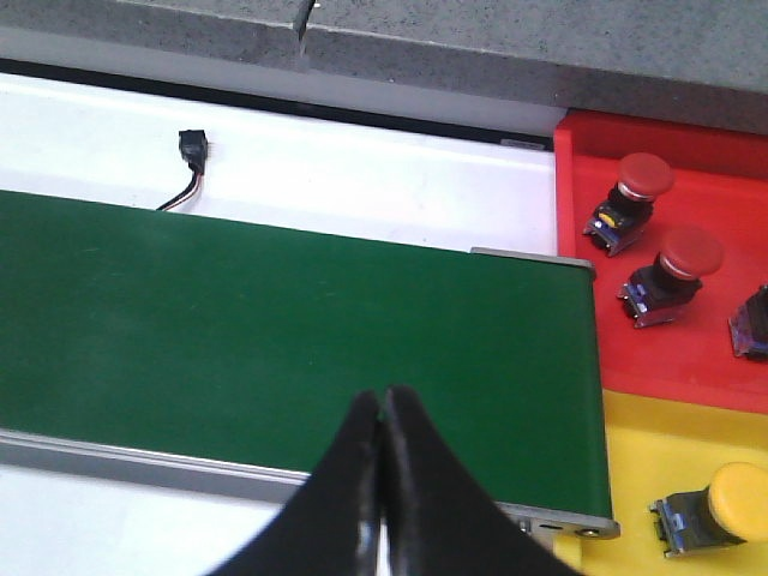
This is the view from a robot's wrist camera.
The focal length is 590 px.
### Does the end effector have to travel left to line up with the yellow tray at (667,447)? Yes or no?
No.

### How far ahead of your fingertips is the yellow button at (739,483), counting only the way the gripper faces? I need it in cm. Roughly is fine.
14

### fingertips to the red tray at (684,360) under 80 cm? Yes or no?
Yes.

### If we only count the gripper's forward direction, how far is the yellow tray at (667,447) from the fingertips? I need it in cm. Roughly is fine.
22

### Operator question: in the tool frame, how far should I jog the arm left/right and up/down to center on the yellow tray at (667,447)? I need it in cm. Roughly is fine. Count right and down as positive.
18, 16

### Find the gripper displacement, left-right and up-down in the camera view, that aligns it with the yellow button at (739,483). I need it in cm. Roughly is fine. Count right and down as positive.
17, 13

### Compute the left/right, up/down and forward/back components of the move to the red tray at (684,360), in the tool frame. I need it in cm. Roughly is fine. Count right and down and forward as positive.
20, 13, 27

